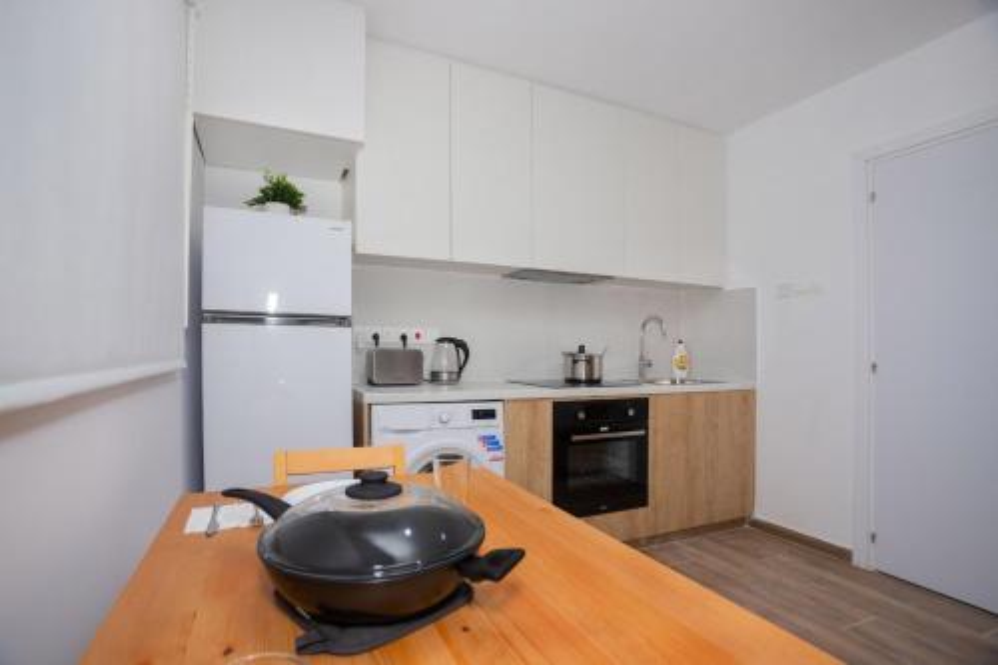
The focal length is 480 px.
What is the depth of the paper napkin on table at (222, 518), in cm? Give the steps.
Edges: (183, 529), (271, 518)
Actual span ≈ 16.0 cm
Span in pixels = √((271 − 183)² + (529 − 518)²) = 89 px
Depth = focal length × actual span / span in pixels = 480 × 16.0 / 89 = 86.3 cm
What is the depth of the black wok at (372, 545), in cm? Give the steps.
Edges: (272, 583), (524, 548)
Actual span ≈ 27.2 cm
Span in pixels = √((524 − 272)² + (583 − 548)²) = 254 px
Depth = focal length × actual span / span in pixels = 480 × 27.2 / 254 = 51.4 cm
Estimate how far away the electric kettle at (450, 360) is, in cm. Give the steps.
Edges: (449, 336), (449, 384)
Actual span ≈ 27.3 cm
Span in pixels = 384 − 336 = 48 px
Depth = focal length × actual span / span in pixels = 480 × 27.3 / 48 = 273.0 cm
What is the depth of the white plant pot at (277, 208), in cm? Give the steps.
Edges: (261, 206), (292, 210)
Actual span ≈ 13.6 cm
Span in pixels = √((292 − 261)² + (210 − 206)²) = 31 px
Depth = focal length × actual span / span in pixels = 480 × 13.6 / 31 = 210.6 cm
